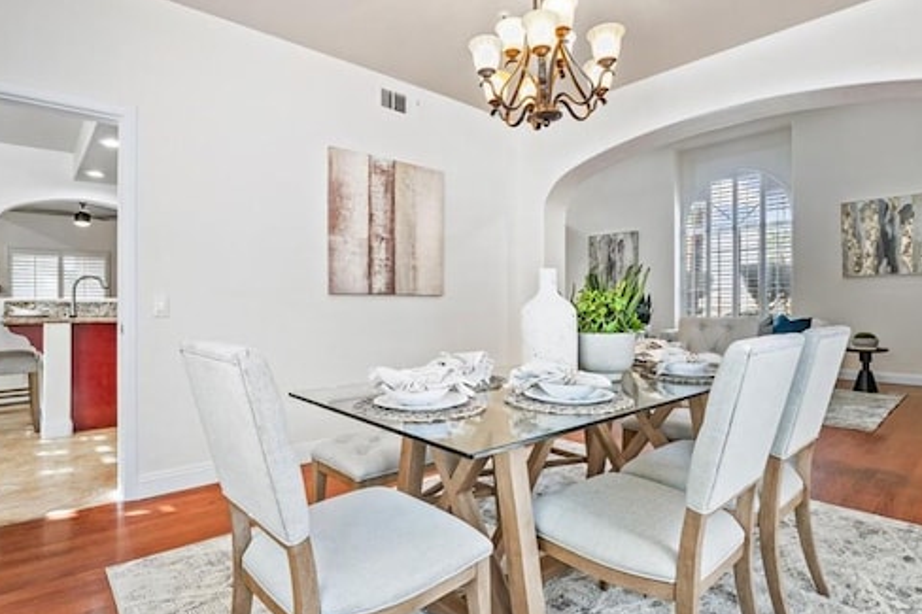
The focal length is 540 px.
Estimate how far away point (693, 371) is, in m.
2.02
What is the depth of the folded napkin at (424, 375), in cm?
172.1
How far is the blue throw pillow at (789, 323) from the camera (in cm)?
531.2
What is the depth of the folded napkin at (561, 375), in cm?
171.3
